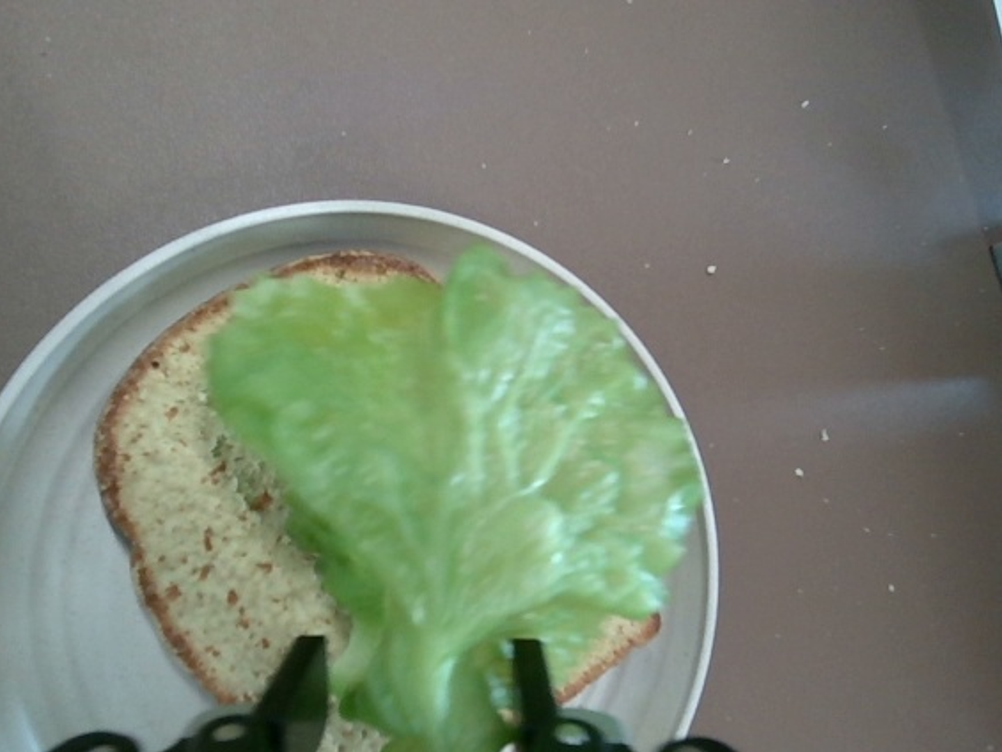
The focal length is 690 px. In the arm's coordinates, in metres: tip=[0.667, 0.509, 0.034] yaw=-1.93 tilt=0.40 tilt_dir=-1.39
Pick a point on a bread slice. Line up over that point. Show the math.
Bread slice: pixel (227, 589)
Where the gripper would land: (422, 678)
Offset right in the picture ≈ -0.044 m
Offset up in the picture ≈ 0.022 m
Picture right, in the arm's axes = (cos(yaw), sin(yaw)) = (cos(-1.93), sin(-1.93)) = (-0.352, -0.936)
Picture up, in the arm's axes = (-sin(yaw), cos(yaw)) = (0.936, -0.352)
Move = offset right × picture right + offset up × picture up = -0.044 × (-0.352, -0.936) + 0.022 × (0.936, -0.352) = (0.036, 0.033) m
Goal = tip + move = (0.667, 0.509) + (0.036, 0.033) = (0.703, 0.542) m
Length of the move = √(0.036² + 0.033²) = 0.049 m
Lined up before moving (within 0.02 m)? 0.049 ≥ 0.02, so no
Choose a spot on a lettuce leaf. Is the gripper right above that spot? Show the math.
Lettuce leaf: pixel (472, 444)
Where the gripper would land: (422, 678)
Offset right in the picture ≈ 0.002 m
Offset up in the picture ≈ 0.054 m
Picture right, in the arm's axes = (cos(yaw), sin(yaw)) = (cos(-1.93), sin(-1.93)) = (-0.352, -0.936)
Picture up, in the arm's axes = (-sin(yaw), cos(yaw)) = (0.936, -0.352)
Move = offset right × picture right + offset up × picture up = 0.002 × (-0.352, -0.936) + 0.054 × (0.936, -0.352) = (0.050, -0.021) m
Goal = tip + move = (0.667, 0.509) + (0.050, -0.021) = (0.717, 0.488) m
Length of the move = √(0.050² + (-0.021)²) = 0.054 m
Lined up (within 0.02 m)? 0.054 ≥ 0.02, so no
